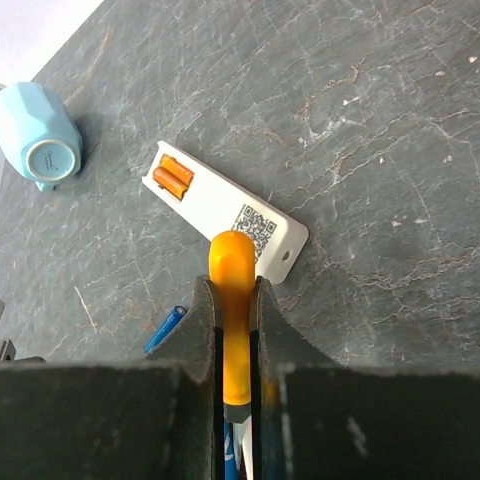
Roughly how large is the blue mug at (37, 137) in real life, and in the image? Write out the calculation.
Physical size ~ 12.0 cm
Opposite edges: (9, 86), (62, 180)
Apparent size = sqrt((62 - 9)**2 + (180 - 86)**2) = 108 px
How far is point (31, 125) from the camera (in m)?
0.381
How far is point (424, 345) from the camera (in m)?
0.157
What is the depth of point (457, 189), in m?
0.161
